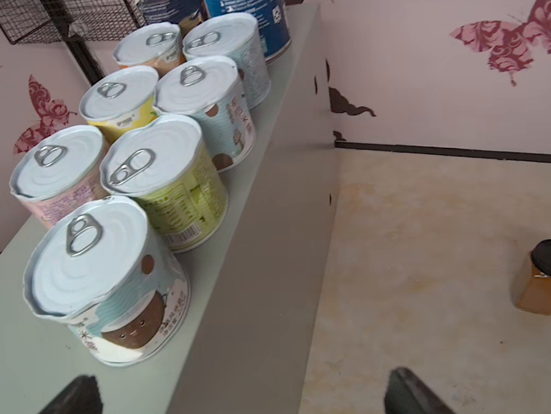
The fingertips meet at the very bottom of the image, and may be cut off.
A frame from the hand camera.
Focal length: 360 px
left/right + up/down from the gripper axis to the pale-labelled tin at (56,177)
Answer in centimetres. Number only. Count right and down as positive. [-13.1, 2.4]
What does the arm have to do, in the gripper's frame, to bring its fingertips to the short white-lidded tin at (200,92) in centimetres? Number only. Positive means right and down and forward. [-2.8, -2.3, 21.8]
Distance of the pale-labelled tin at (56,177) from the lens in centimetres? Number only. 25.9
